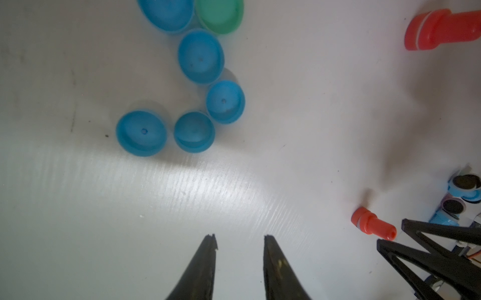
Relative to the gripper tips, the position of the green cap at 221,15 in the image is higher.
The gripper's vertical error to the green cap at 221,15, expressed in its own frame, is 108 millimetres up.
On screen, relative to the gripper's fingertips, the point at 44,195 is higher.
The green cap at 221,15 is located 120 millimetres from the end effector's fingertips.
